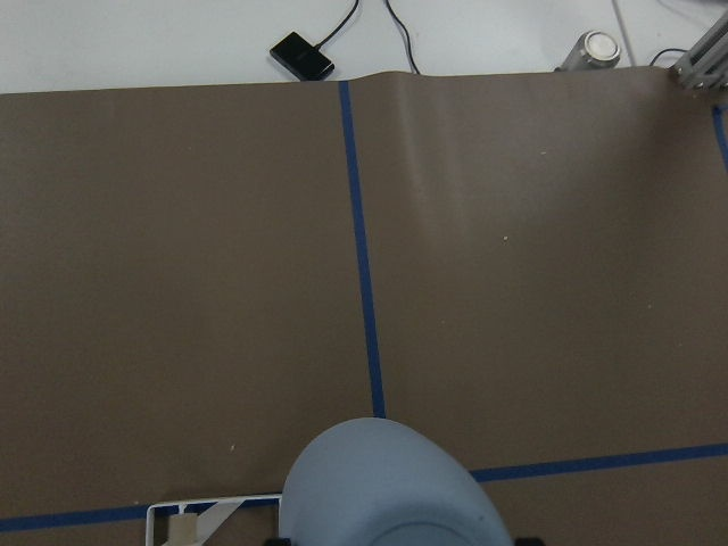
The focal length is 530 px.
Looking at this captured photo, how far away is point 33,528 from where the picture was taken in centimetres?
42.4

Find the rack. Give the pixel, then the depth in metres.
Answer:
[206,505], 0.433 metres

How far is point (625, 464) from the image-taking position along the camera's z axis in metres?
0.459

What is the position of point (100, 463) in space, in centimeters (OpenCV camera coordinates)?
(-21.9, 15.7, 43.9)

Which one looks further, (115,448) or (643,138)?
(643,138)

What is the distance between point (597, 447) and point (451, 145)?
1.031 feet

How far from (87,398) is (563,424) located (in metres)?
0.415

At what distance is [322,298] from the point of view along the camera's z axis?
0.485m

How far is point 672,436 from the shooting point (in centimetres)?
46.8

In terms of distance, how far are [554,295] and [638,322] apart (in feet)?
0.271

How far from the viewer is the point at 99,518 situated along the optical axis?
0.428 m

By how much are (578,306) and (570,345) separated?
3.8 centimetres

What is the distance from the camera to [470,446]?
1.500 feet

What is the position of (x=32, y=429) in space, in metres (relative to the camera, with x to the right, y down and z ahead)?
(-0.279, 0.130, 0.443)

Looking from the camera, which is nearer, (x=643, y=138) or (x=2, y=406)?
(x=2, y=406)

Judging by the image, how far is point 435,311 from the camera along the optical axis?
48.8cm

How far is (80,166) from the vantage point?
50.7 centimetres

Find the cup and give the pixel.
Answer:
(388,489)

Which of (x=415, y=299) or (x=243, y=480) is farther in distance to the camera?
(x=415, y=299)
